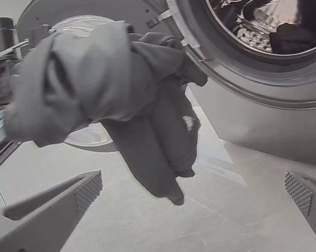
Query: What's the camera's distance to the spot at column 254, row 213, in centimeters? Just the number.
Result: 48.9
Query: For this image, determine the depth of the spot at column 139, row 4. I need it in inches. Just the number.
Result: 14.1
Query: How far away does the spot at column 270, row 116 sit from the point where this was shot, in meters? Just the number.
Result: 0.426
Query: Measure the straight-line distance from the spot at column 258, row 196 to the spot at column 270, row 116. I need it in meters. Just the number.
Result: 0.240
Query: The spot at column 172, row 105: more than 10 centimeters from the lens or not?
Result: Yep.
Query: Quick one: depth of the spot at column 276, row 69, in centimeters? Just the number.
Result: 34.4
